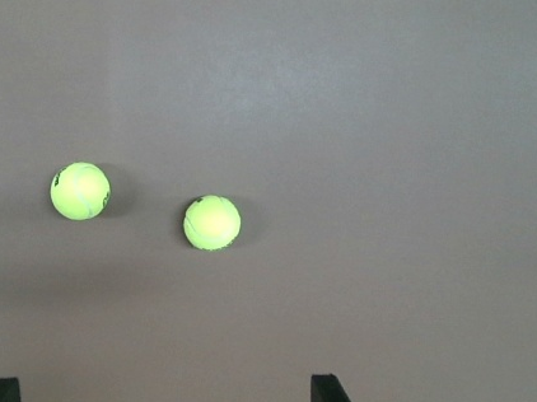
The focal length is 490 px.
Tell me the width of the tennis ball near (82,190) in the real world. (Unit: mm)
It's about 66mm across.
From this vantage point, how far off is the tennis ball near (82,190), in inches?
It's 22in away.
